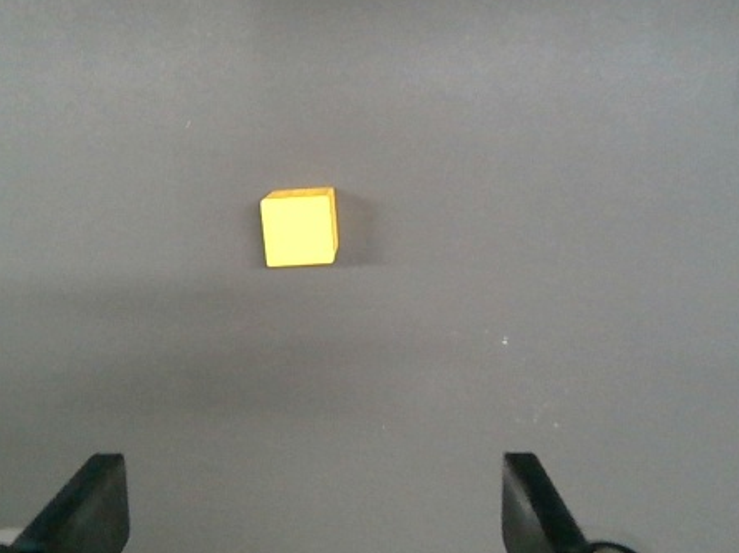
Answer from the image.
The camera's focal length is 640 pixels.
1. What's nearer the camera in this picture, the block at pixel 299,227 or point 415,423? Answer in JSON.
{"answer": "block at pixel 299,227"}
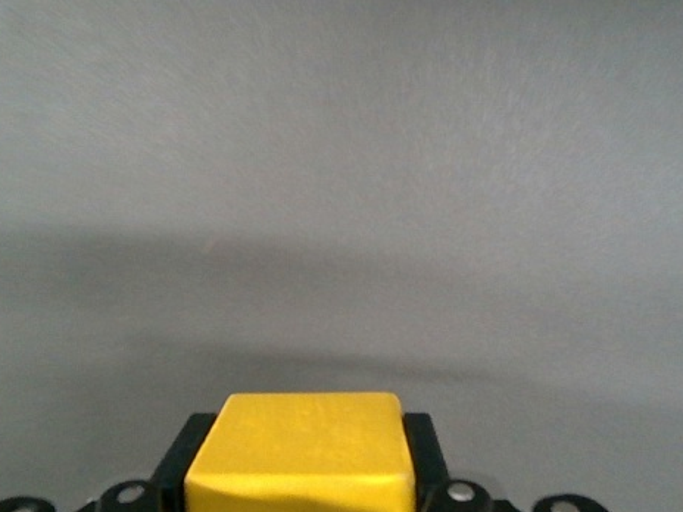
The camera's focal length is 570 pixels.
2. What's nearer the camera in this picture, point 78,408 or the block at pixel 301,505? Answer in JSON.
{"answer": "block at pixel 301,505"}
